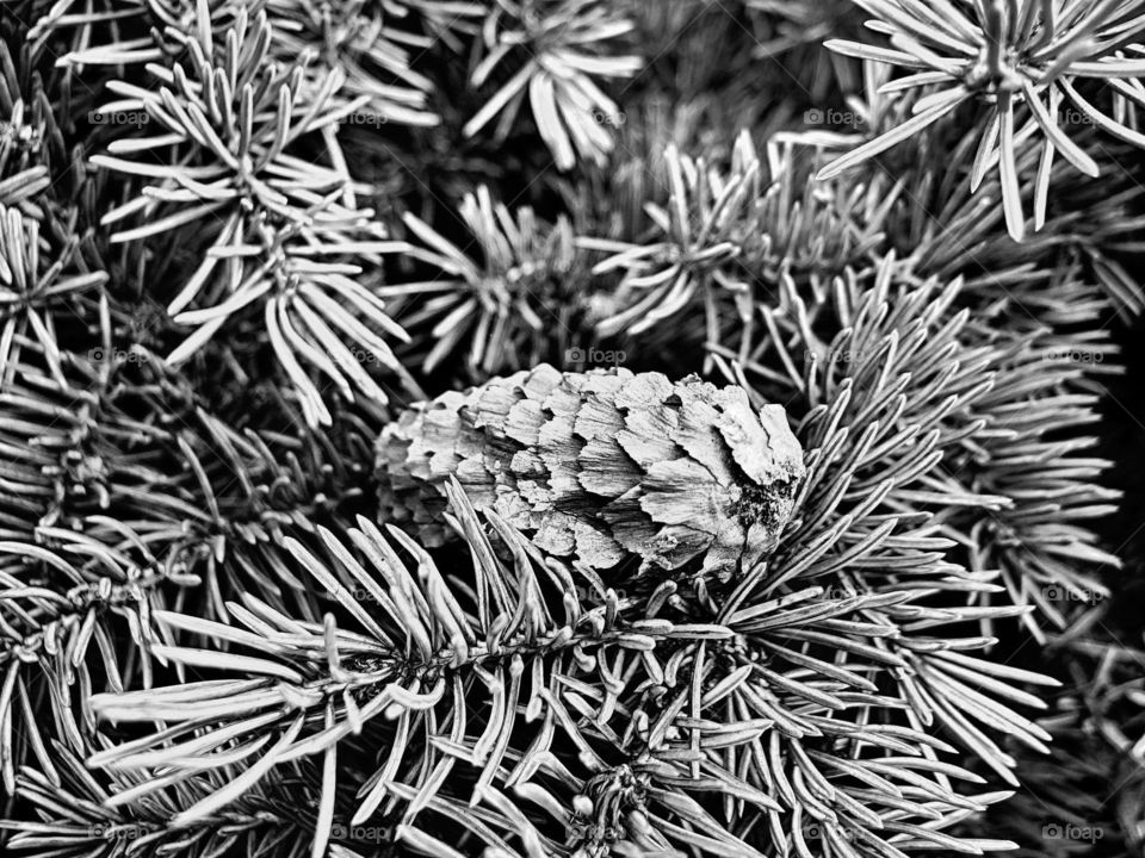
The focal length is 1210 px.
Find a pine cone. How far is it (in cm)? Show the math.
Pixel: (600, 466)
Edges: (378, 448), (797, 480)
Apparent span = sqrt((797 - 378)^2 + (480 - 448)^2) = 420 px
Physical span ≈ 7.2 cm
Depth = focal length * physical span / apparent span = 1210 * 7.2 / 420 = 20.7 cm
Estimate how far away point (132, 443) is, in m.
0.242
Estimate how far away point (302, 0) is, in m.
0.251
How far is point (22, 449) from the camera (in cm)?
23.0
